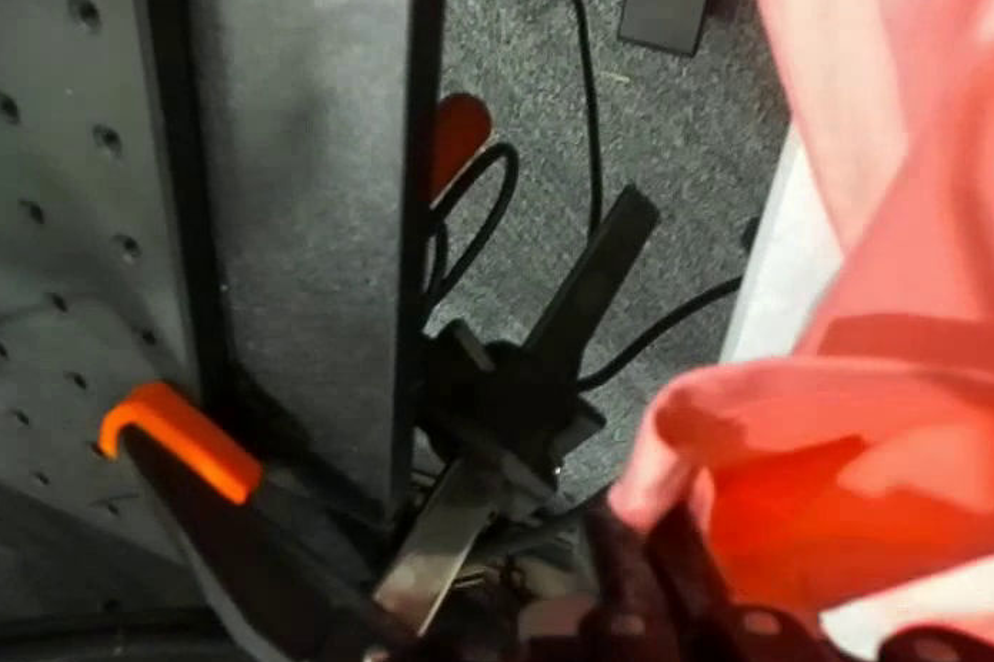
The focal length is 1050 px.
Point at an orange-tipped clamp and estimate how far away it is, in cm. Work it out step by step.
Location: (186, 441)
Edges: (110, 411), (260, 465)
Span in the image = √((260 − 110)² + (465 − 411)²) = 159 px
Actual span ≈ 3.7 cm
Distance from the camera = focal length × actual span ÷ span in the image = 1050 × 3.7 ÷ 159 = 24.4 cm
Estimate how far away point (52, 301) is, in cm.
24.5
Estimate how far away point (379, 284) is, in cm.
21.8
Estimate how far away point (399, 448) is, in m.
0.256
